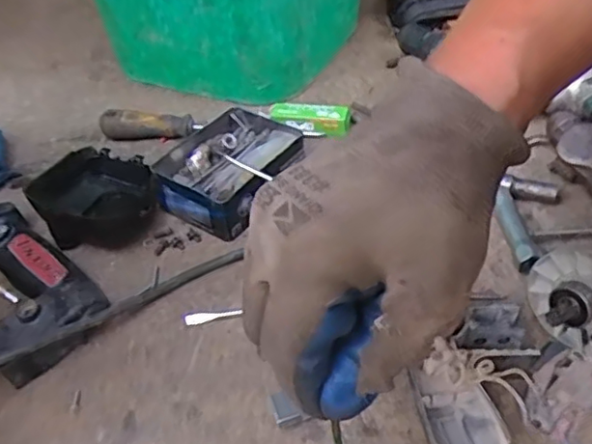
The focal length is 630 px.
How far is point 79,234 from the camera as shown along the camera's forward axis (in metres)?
0.57

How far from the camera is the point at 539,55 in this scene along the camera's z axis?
24.7cm

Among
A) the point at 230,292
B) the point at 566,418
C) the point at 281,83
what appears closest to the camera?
the point at 566,418

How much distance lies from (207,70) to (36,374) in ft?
1.27

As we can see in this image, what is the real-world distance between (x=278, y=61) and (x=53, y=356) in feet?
1.27

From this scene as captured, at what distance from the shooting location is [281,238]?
208mm

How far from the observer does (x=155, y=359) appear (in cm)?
49.2

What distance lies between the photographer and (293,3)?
2.135 feet

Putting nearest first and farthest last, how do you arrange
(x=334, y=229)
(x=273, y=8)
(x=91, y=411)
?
(x=334, y=229) → (x=91, y=411) → (x=273, y=8)

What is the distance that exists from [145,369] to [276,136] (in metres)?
0.26

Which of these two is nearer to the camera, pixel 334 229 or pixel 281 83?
pixel 334 229

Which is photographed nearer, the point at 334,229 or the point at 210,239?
the point at 334,229

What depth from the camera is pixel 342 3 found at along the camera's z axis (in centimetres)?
77.9

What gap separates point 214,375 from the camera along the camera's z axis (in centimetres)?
47.3

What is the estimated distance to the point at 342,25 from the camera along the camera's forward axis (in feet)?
2.62

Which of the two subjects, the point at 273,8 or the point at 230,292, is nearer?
the point at 230,292

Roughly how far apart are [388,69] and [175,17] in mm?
262

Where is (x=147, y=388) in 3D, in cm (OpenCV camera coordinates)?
(-11.3, 12.6, 47.3)

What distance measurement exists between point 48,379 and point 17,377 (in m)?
0.02

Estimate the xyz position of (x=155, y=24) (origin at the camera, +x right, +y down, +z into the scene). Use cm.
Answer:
(-16.1, -22.7, 71.8)

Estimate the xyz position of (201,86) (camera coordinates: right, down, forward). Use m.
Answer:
(-0.113, -0.162, 0.747)

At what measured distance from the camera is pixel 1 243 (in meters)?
0.57

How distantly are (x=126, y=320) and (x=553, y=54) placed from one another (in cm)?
38.9
